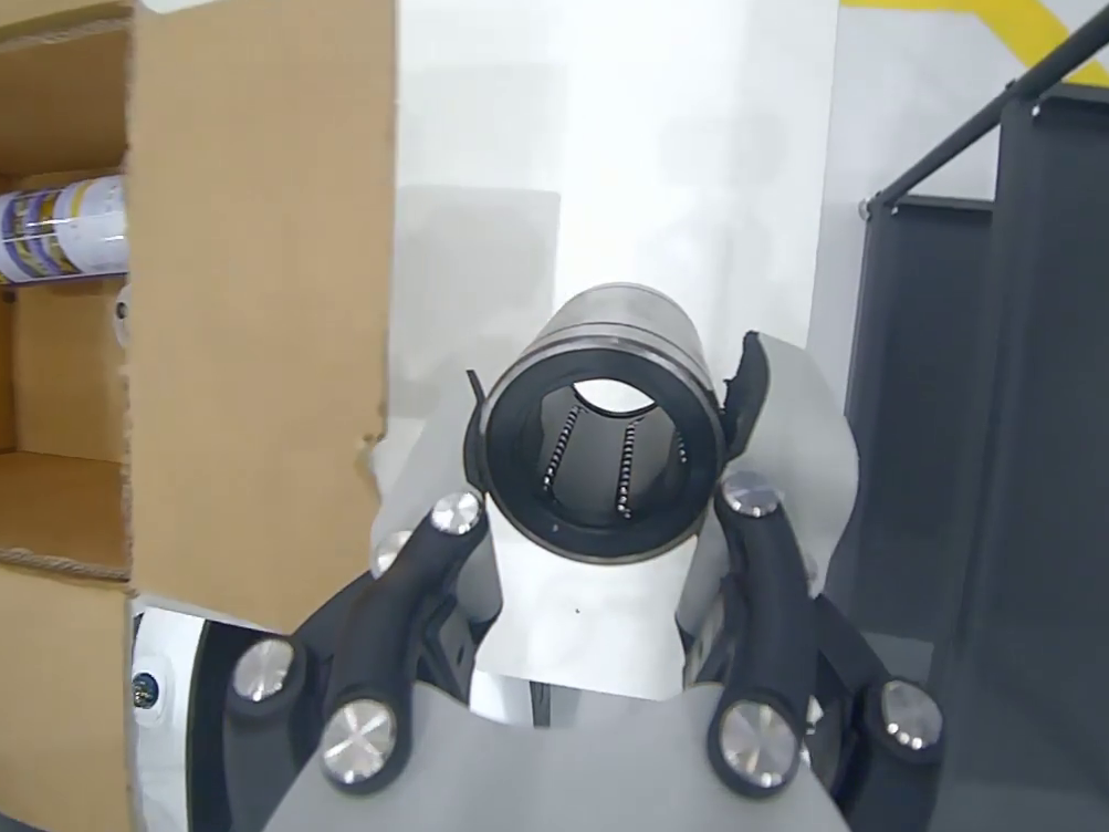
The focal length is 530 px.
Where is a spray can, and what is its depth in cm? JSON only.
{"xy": [18, 238], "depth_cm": 31.0}
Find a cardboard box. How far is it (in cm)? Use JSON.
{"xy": [253, 128], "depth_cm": 18.0}
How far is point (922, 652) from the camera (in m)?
0.846
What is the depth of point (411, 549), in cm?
8.4
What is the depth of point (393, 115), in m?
0.166
